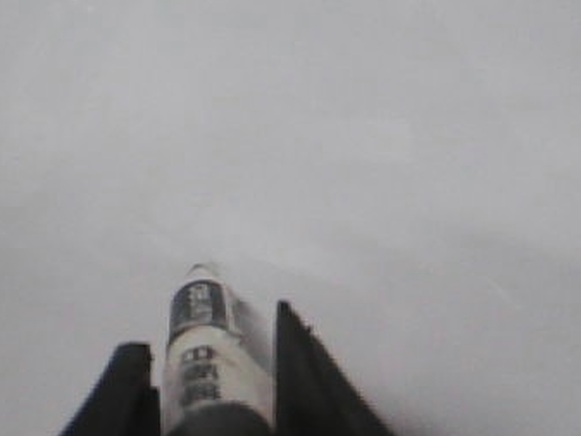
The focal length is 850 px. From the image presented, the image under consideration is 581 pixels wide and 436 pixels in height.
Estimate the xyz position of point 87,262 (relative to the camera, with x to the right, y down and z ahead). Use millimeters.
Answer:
(-61, 14, 253)

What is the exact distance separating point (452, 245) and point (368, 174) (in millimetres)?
24

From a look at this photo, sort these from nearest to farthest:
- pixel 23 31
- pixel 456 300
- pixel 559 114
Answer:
1. pixel 559 114
2. pixel 456 300
3. pixel 23 31

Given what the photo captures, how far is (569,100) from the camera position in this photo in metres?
0.156

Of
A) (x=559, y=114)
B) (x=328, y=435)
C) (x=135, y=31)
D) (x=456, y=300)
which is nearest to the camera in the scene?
(x=328, y=435)

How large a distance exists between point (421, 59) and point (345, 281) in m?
0.053

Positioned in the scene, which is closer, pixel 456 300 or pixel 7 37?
pixel 456 300

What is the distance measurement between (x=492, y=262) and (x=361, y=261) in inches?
1.21

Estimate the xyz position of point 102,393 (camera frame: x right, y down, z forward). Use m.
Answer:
(-0.021, 0.020, 0.096)

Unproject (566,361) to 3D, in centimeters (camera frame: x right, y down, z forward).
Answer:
(5.0, 2.6, 16.5)

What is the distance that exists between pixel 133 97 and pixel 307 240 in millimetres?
66

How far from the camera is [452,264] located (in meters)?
0.178

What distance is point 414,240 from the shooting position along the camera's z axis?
0.597 ft

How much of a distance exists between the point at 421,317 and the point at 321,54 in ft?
0.200

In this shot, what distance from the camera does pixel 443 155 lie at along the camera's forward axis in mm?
174

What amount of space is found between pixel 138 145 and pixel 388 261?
0.081 m

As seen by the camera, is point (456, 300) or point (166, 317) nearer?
point (456, 300)

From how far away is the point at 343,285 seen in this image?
0.196 meters

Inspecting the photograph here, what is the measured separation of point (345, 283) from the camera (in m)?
0.195

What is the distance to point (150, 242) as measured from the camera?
23.4 cm

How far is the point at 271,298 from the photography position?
21.0 cm

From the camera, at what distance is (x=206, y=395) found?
0.096 meters

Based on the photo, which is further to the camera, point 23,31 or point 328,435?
point 23,31
